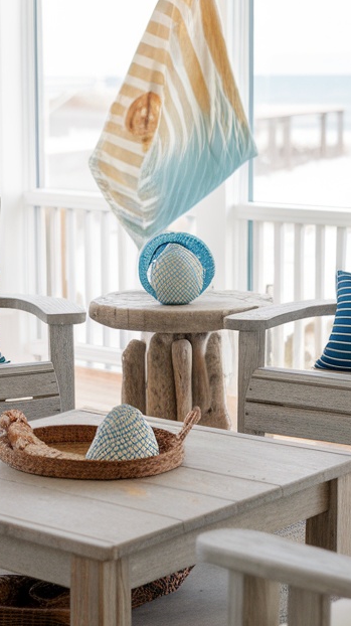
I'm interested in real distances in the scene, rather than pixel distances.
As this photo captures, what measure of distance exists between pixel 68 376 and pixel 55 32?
266cm

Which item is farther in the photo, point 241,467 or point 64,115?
point 64,115

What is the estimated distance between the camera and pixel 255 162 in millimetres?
5502

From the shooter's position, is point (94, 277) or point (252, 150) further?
point (94, 277)

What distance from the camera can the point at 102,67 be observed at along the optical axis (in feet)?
19.7

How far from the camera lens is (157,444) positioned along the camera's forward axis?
291 centimetres

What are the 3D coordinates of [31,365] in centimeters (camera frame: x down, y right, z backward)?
(16, -44, -392)

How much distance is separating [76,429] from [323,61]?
2643 mm

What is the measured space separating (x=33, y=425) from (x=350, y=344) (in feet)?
3.73

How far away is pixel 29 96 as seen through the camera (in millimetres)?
6290

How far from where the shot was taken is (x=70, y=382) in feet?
13.2

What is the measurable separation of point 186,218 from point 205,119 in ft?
3.03

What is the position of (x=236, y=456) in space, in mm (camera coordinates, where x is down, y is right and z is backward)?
(329, 141, -2965)

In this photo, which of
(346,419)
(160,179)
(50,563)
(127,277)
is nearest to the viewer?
(50,563)

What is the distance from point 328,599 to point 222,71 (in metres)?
3.35

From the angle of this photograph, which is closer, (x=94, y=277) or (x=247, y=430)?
(x=247, y=430)

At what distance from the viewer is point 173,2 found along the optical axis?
4.86 metres

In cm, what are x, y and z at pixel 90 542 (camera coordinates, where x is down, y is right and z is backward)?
(42, -16, -236)

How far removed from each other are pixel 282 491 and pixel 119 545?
500mm

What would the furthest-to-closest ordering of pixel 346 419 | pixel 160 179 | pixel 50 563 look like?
pixel 160 179 > pixel 346 419 > pixel 50 563

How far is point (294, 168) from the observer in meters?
5.41

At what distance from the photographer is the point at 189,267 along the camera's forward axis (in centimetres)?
415

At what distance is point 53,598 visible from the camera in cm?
284
